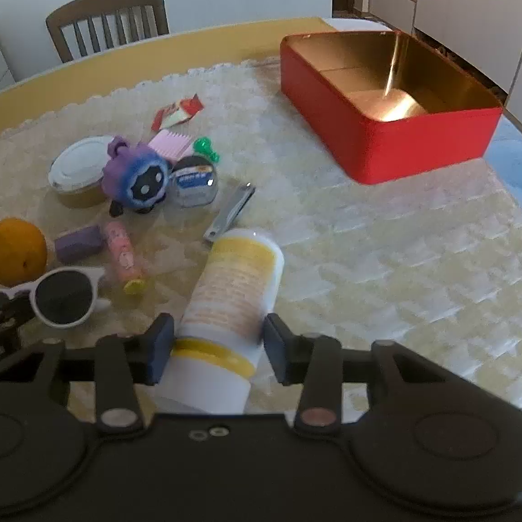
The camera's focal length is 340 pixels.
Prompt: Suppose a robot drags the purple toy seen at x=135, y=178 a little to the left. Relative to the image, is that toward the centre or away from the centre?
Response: away from the centre

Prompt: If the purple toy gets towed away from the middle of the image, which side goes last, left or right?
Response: right

